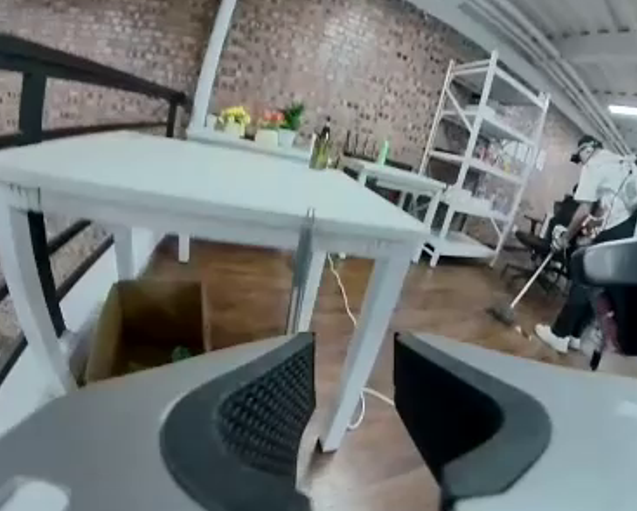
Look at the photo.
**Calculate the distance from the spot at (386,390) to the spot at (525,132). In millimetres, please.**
Roughly 3288 mm in a straight line.

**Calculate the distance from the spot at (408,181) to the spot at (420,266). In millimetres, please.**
Roughly 745 mm in a straight line.

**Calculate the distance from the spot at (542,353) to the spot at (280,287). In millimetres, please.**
Roughly 1618 mm in a straight line.

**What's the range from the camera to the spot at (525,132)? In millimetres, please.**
Its depth is about 2359 mm.

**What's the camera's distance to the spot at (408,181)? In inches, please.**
Somewhere near 70.9 in.

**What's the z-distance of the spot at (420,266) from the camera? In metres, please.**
Somewhere near 2.110 m.

